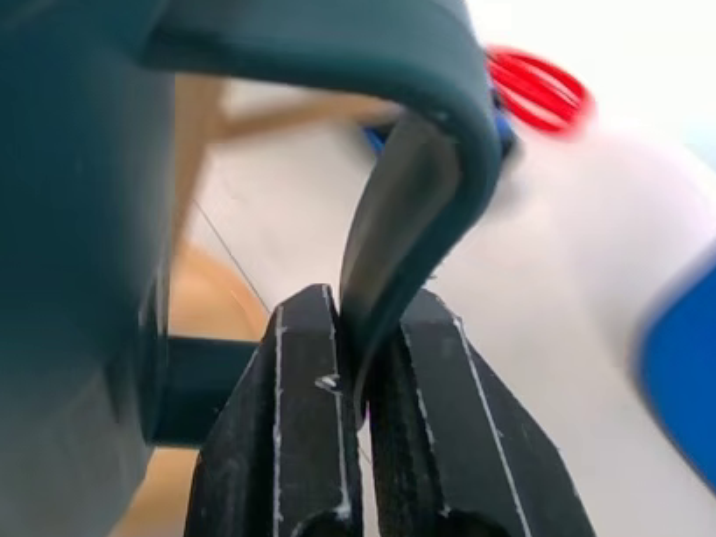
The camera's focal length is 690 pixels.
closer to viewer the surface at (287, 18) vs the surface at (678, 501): The surface at (287, 18).
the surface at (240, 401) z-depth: 0.069 m.
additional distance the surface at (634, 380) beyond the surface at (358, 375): 0.249 m.
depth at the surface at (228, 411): 0.069 m.
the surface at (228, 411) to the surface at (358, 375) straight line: 0.017 m.
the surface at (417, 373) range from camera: 0.071 m.
